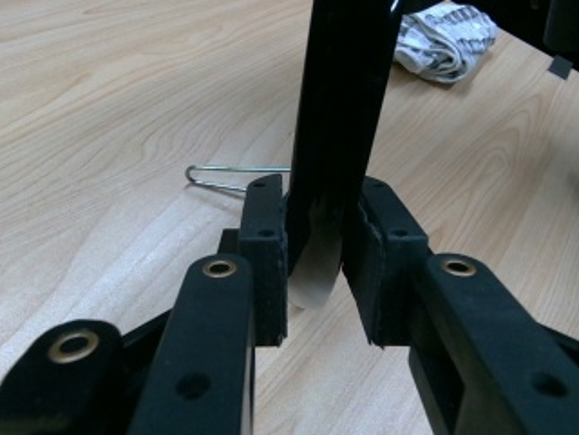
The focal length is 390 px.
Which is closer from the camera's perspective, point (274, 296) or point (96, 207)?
point (274, 296)

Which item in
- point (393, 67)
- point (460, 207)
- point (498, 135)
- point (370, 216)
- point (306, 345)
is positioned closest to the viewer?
point (370, 216)

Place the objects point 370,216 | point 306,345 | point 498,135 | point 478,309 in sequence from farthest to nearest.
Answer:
point 498,135 → point 306,345 → point 370,216 → point 478,309

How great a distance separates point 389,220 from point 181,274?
0.125 meters

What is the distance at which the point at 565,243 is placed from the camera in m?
0.259

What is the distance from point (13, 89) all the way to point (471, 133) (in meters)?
0.317

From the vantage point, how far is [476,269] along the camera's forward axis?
0.246 ft

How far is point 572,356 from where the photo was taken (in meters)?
0.063

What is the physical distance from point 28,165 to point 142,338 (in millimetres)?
178

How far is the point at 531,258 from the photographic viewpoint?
243mm

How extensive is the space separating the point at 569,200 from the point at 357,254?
27.2 centimetres

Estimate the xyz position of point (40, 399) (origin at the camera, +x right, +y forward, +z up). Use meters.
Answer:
(-0.032, 0.050, -0.023)

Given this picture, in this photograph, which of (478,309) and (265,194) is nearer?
(478,309)

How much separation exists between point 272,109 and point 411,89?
0.132m

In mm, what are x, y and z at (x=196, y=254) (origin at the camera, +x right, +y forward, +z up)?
(-46, 192, -18)

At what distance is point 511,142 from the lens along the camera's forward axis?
316 mm

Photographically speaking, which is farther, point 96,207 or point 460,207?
point 460,207

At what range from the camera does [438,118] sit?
311 mm

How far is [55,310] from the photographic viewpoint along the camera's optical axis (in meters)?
0.162

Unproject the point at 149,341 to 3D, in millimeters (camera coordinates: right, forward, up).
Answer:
(-25, 69, -22)

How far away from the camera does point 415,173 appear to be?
10.46 inches

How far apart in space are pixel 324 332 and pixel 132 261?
96mm

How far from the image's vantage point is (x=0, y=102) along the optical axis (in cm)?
22.0
